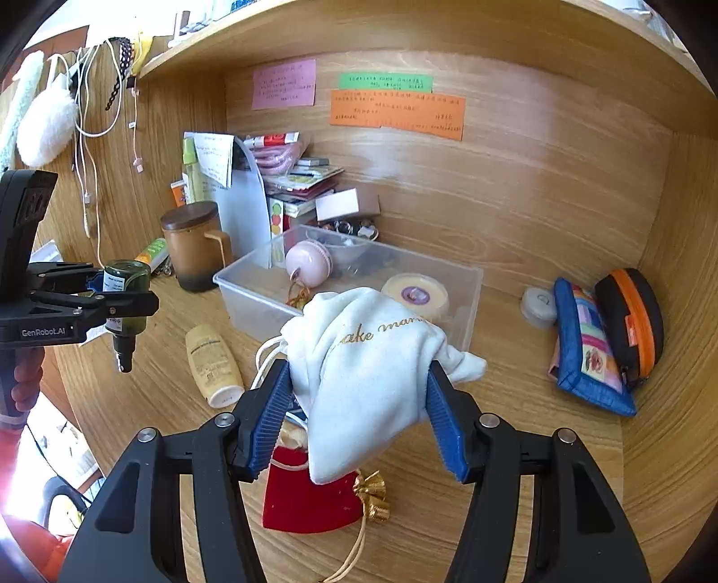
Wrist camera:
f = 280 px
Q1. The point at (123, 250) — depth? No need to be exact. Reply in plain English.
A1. 36 centimeters.

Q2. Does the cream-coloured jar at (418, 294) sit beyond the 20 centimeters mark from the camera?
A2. yep

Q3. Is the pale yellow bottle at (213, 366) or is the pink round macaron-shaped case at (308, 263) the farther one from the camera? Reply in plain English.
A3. The pink round macaron-shaped case is the farther one.

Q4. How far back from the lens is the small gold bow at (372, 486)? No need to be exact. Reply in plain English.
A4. It's 17 centimeters away.

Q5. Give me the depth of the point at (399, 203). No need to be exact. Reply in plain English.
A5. The point at (399, 203) sits about 41 centimeters away.

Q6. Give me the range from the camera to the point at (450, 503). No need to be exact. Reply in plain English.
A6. Somewhere near 16 centimeters.

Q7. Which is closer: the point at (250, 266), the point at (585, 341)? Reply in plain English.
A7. I'd say the point at (585, 341).

